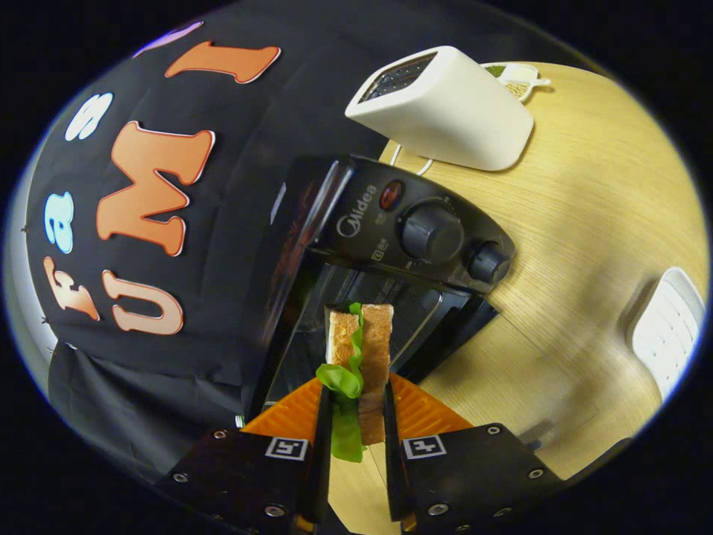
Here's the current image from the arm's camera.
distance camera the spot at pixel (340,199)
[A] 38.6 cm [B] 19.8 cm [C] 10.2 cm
C
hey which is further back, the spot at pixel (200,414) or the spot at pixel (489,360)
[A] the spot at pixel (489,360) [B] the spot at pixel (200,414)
B
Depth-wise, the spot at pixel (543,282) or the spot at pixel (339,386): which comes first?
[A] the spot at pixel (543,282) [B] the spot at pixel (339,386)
B
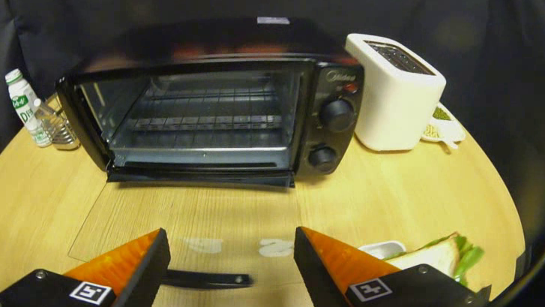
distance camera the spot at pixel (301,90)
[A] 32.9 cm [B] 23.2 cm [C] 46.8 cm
B
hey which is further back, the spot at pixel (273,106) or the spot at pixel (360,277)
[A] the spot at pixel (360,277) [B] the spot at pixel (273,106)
B
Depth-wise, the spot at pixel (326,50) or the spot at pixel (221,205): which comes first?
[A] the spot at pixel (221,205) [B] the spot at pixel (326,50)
B
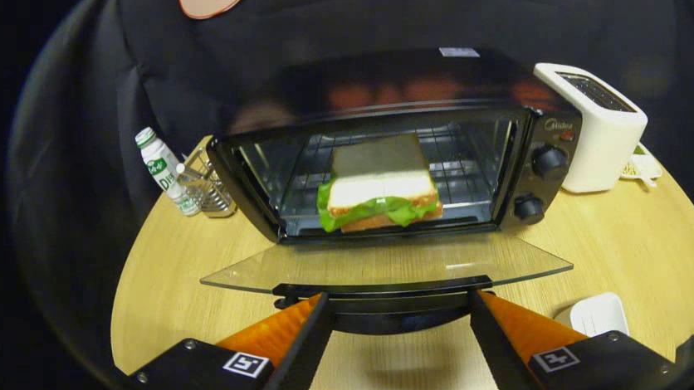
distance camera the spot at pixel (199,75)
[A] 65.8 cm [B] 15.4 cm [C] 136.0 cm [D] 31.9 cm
A
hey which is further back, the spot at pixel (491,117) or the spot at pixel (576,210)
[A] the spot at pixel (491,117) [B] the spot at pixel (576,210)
B
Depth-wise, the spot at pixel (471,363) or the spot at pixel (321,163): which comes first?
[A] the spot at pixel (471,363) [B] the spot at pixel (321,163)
A
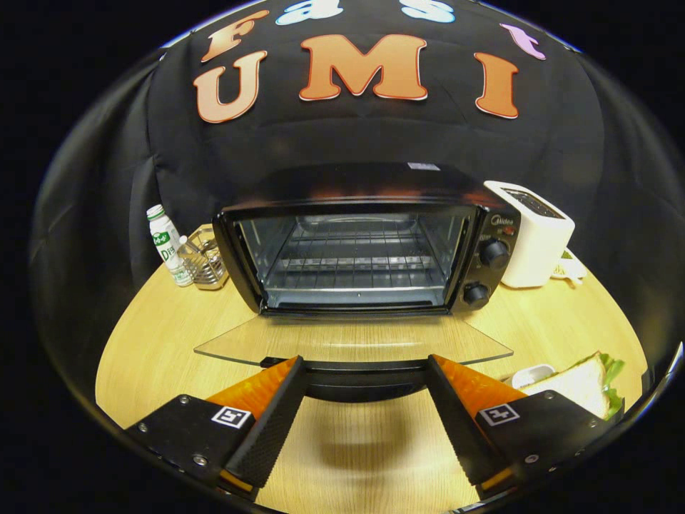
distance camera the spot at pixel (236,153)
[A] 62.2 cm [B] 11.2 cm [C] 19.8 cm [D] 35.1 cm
A
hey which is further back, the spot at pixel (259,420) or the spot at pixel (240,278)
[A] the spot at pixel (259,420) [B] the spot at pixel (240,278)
B
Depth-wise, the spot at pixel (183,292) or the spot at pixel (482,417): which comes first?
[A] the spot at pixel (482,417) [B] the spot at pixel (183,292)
A
